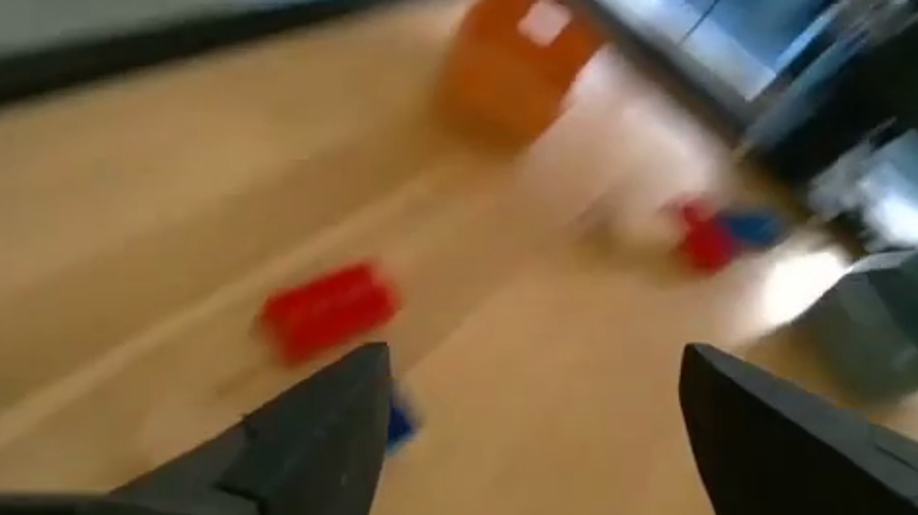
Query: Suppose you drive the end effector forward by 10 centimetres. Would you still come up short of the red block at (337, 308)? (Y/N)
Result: Y
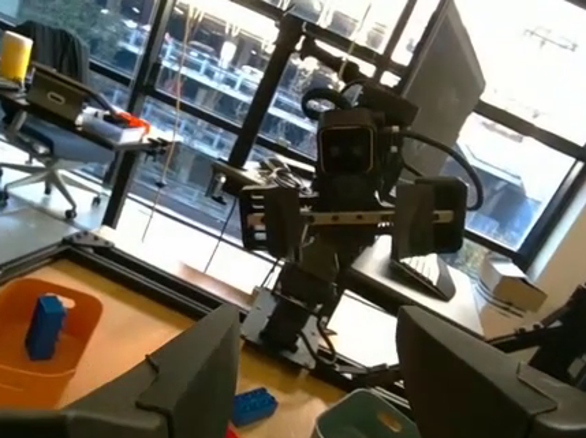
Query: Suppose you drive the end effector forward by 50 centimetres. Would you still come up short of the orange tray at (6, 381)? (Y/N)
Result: N
